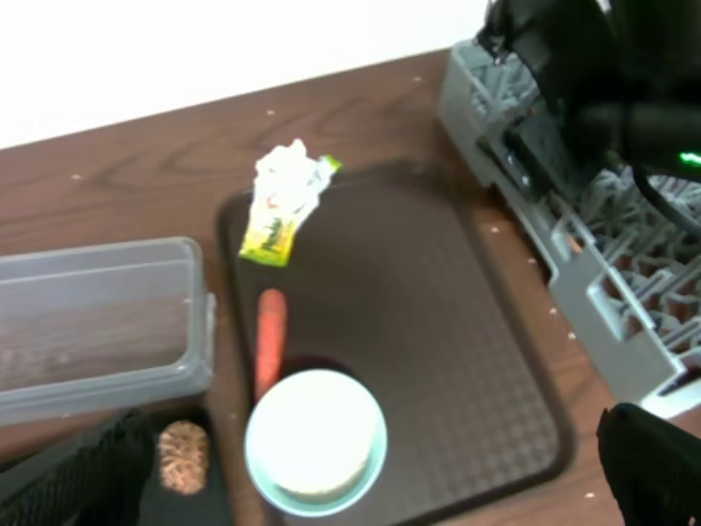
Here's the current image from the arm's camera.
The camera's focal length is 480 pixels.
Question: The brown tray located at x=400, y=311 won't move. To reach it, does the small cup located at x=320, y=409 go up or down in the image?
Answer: up

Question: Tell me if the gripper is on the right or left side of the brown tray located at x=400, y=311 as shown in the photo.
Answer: left

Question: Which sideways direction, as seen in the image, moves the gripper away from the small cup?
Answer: right

